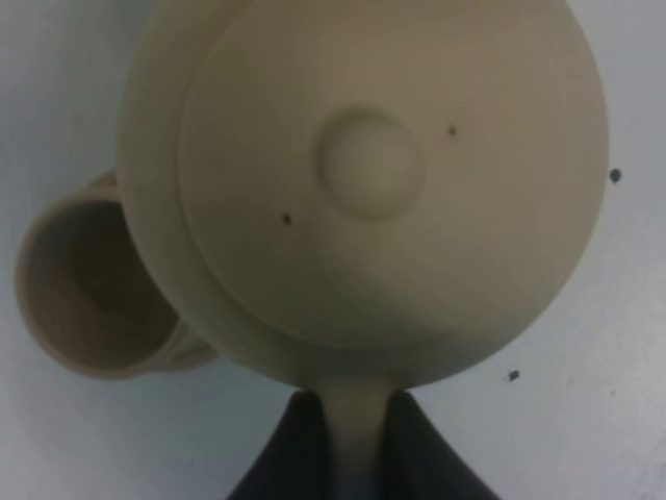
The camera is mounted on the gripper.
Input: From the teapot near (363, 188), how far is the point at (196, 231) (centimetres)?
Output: The distance is about 2.9 cm.
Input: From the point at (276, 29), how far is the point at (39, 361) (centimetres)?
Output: The distance is about 18.4 cm.
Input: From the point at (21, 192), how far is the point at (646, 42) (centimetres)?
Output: The distance is about 20.4 cm.
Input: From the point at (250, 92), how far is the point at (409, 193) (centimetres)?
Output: The distance is about 3.0 cm.
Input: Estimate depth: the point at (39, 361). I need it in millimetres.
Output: It's about 235 mm away.
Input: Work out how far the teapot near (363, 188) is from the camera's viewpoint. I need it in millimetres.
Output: 101 mm or so.
